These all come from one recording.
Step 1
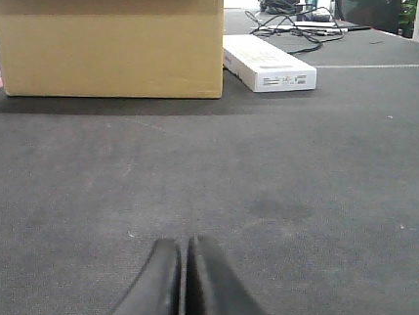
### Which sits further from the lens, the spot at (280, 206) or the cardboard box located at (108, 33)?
The cardboard box located at (108, 33)

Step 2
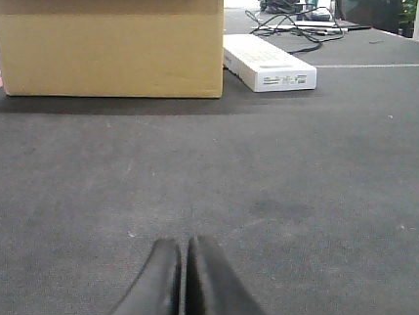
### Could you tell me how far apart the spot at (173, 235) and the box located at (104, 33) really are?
22.1 inches

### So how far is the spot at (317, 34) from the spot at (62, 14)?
47.8 inches

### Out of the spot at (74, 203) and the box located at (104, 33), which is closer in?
The spot at (74, 203)

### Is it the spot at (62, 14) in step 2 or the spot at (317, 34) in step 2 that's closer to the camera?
The spot at (62, 14) in step 2

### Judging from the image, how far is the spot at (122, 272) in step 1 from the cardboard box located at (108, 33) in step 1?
24.0 inches

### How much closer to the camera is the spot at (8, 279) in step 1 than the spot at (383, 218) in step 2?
4.4 inches

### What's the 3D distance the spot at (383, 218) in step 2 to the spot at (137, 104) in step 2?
21.5 inches

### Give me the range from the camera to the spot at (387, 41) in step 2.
66.7 inches

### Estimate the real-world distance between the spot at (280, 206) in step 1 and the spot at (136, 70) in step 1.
20.3 inches

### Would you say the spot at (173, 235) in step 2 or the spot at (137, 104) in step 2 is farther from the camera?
The spot at (137, 104) in step 2

